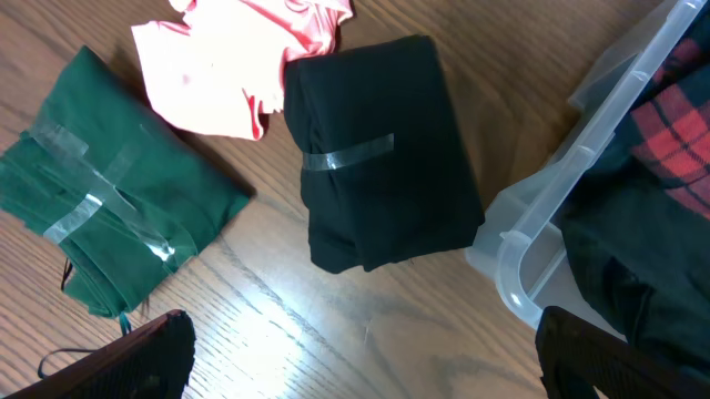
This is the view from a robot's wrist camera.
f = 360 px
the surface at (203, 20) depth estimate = 0.280 meters
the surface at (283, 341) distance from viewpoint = 0.305 meters
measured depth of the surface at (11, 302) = 0.302 meters
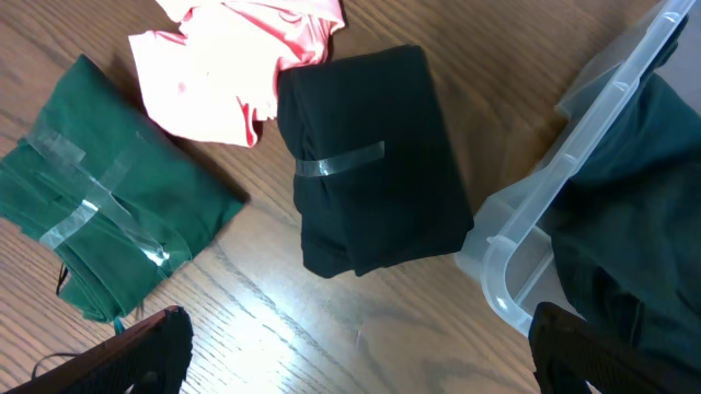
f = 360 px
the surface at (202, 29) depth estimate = 0.283 meters
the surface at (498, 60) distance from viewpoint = 0.330 meters
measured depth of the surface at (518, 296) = 0.312 meters
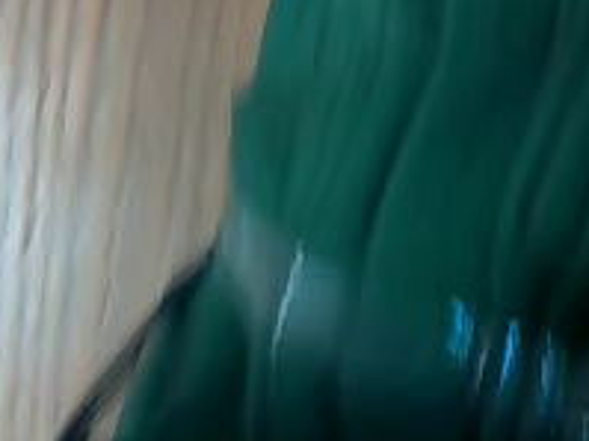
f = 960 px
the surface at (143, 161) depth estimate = 0.169 meters
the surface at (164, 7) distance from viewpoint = 0.168 meters
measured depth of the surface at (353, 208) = 0.130 meters
